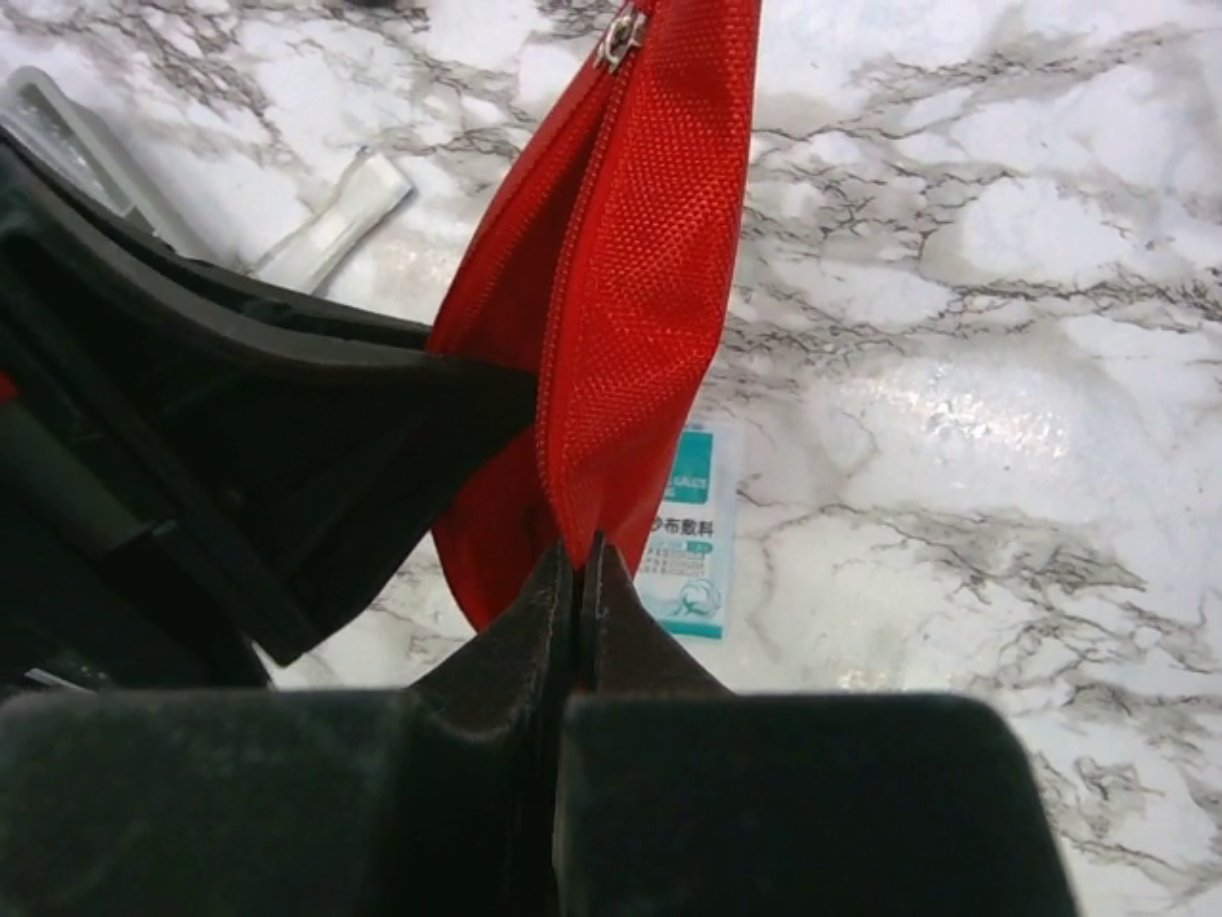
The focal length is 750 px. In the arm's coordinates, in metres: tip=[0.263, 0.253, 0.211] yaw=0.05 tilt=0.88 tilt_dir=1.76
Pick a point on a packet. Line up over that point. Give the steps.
Packet: pixel (690, 532)
Spot straight below the gripper: (672, 506)
Gap right in the image ≈ 0.007 m
Gap up in the image ≈ -0.011 m
Image right, in the arm's axes = (cos(yaw), sin(yaw)) = (cos(0.05), sin(0.05)) = (0.999, 0.050)
Image up, in the arm's axes = (-sin(yaw), cos(yaw)) = (-0.050, 0.999)
Move = gap right × image right + gap up × image up = 0.007 × (0.999, 0.050) + (-0.011) × (-0.050, 0.999) = (0.008, -0.011) m
Goal = tip + move = (0.263, 0.253) + (0.008, -0.011) = (0.271, 0.242) m
Distance to move = √(0.008² + (-0.011)²) = 0.014 m
Lined up to begin with (within 0.02 m)? 0.014 < 0.02, so yes
